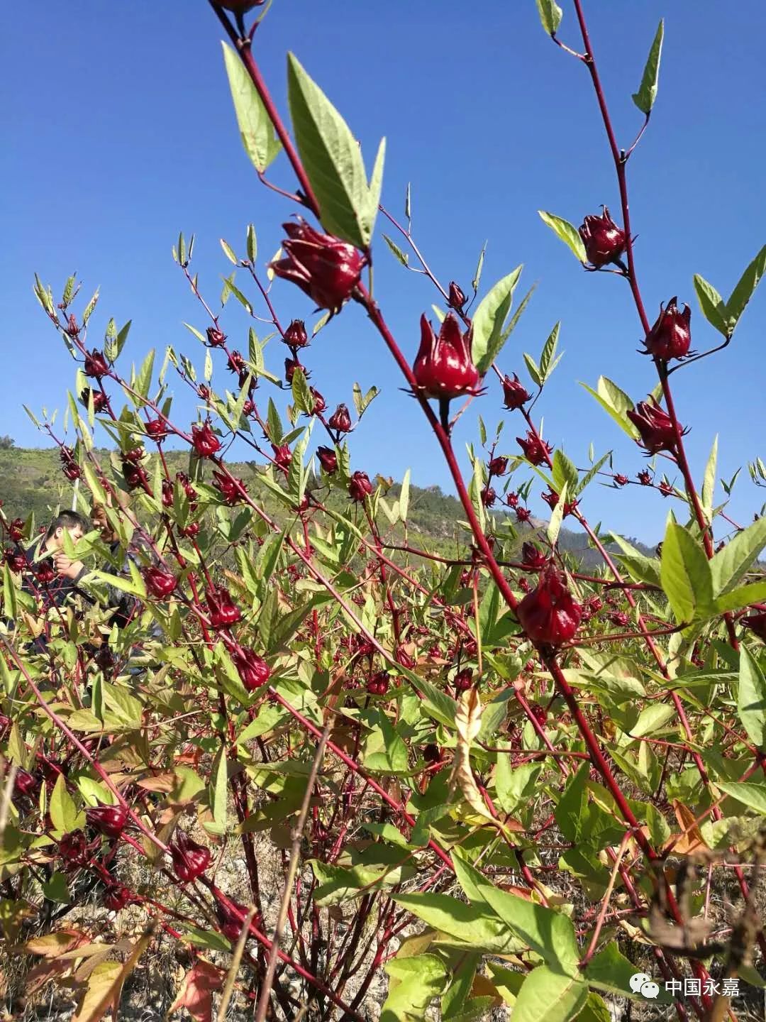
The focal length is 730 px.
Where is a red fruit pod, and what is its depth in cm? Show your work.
Pixel: (319, 265)
Endpoints: (282, 226), (352, 292)
Span in the image = sqrt((352 - 282)**2 + (292 - 226)**2) = 96 px
Real span ~ 4.1 cm
Depth = focal length * real span / span in the image = 730 * 4.1 / 96 = 31.2 cm
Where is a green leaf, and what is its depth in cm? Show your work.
Pixel: (332, 160)
Endpoints: (289, 53), (367, 243)
Span in the image = sqrt((367 - 289)**2 + (243 - 53)**2) = 205 px
Real span ~ 8.0 cm
Depth = focal length * real span / span in the image = 730 * 8.0 / 205 = 28.5 cm
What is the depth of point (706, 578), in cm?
36.8
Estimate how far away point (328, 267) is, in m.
0.312
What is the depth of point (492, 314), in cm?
40.6
